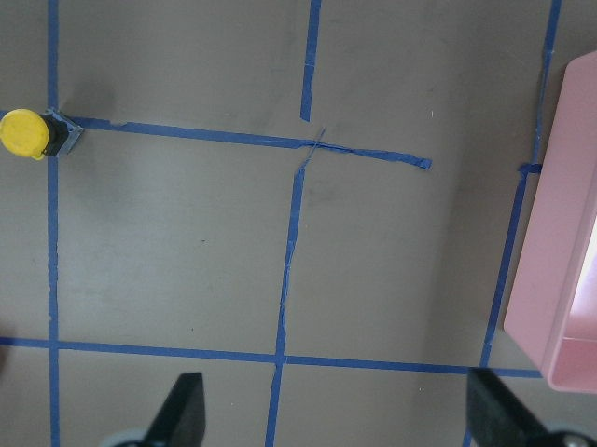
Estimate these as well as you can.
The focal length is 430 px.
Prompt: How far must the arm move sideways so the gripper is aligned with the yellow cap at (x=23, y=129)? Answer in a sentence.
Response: The left/right gap between the gripper fingers and the yellow cap at (x=23, y=129) measures 9.3 in to the left.

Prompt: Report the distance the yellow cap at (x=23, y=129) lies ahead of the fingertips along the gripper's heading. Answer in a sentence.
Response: Counting only the direction the gripper points, the yellow cap at (x=23, y=129) is ahead of the jaw tips by 7.8 in.

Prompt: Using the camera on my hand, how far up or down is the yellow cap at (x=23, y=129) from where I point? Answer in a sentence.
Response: Measured in the wrist cam image, the yellow cap at (x=23, y=129)'s vertical distance from the end effector's aim line is 4.5 in up.

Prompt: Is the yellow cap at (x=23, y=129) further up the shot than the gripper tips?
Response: Yes.

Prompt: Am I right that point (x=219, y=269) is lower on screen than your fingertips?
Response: No.

